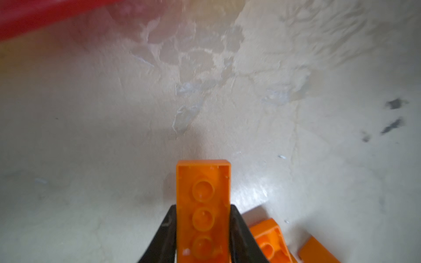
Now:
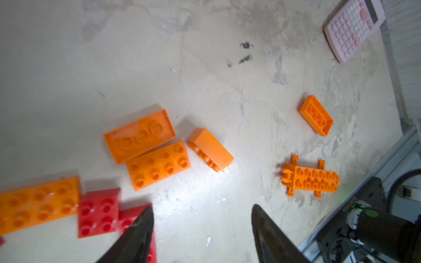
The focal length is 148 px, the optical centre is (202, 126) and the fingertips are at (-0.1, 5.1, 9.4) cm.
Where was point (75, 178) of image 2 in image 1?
out of view
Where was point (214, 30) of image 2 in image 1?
[345, 89]
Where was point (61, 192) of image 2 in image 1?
out of view
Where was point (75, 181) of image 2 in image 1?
out of view
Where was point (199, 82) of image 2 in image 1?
[318, 170]
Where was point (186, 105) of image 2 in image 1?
[298, 205]
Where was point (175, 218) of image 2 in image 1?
out of view
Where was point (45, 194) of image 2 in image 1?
out of view
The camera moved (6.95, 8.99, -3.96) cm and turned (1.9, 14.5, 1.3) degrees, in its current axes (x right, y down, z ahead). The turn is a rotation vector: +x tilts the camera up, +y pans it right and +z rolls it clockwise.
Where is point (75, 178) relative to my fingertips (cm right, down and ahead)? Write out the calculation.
Match in image 1: out of view, so can't triangulate
Depth ≈ 13.8 cm
Right of the camera ≈ -11.9 cm
Down from the camera ≈ 4.6 cm
Offset = (right, down, depth) - fingertips = (-11.9, 4.6, 13.8) - (-0.1, 5.1, 9.4) = (-11.8, -0.5, 4.4) cm
Would the fingertips close on that exact spot? no
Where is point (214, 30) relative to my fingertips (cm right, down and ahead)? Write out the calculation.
Match in image 1: (345, 89)
Lens distortion: small
Corrected for the turn = (345, 89) rotated by (-1.9, -14.5, -1.3) degrees = (285, 98)
Shift in x = 285 - 214 = 71 px
Pixels from centre = 285 - 202 = 83 px
Depth = (focal length * move right - pixels from centre * move ahead) / shift = (148 * 6.95 - 83 * (-3.96)) / 71 = (1028.6 - (-328.68)) / 71 = 1357.28 / 71 = 19.1 cm
Right of the camera ≈ 1.7 cm
Down from the camera ≈ -11.6 cm
Offset = (right, down, depth) - fingertips = (1.7, -11.6, 19.1) - (-0.1, 5.1, 9.4) = (1.8, -16.7, 9.7) cm
Would the fingertips close on that exact spot? no
